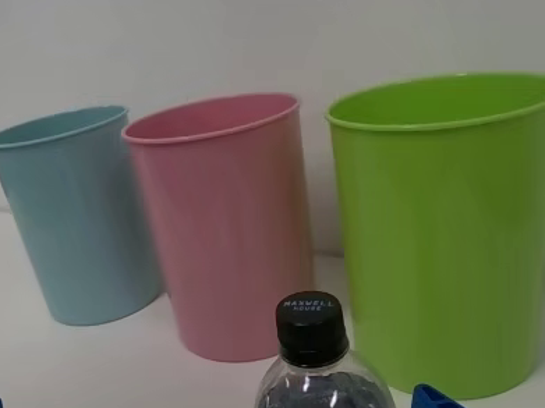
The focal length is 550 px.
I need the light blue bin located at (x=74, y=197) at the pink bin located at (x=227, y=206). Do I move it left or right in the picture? right
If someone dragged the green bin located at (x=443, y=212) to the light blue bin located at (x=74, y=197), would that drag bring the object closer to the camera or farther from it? farther
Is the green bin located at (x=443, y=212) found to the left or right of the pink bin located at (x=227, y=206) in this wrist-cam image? right
